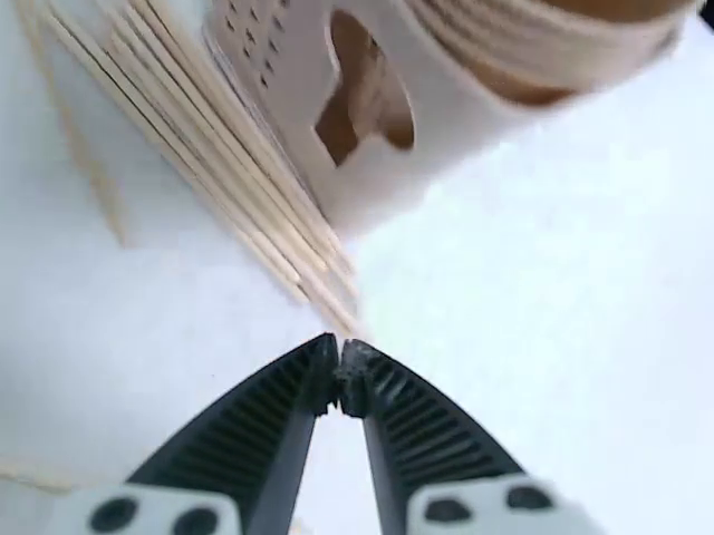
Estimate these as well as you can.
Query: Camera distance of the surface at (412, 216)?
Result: I'd say 276mm.
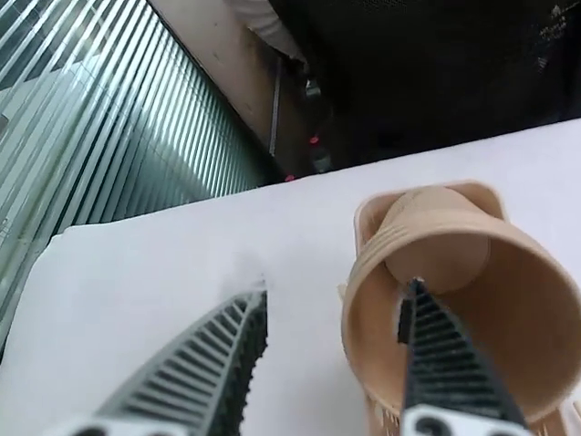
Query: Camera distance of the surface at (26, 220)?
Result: I'd say 607mm.
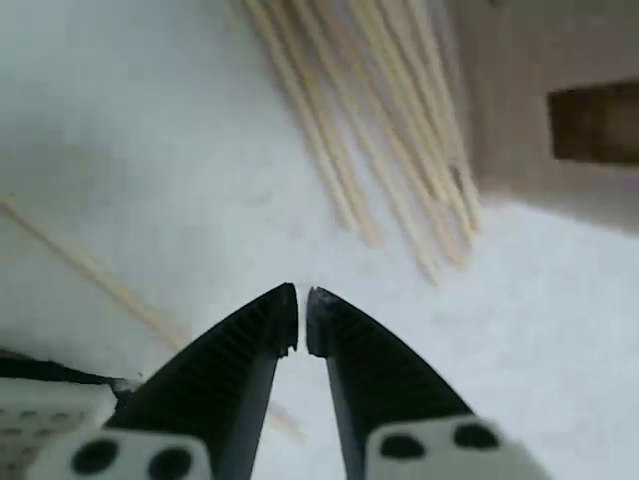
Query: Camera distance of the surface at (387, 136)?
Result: I'd say 201mm.
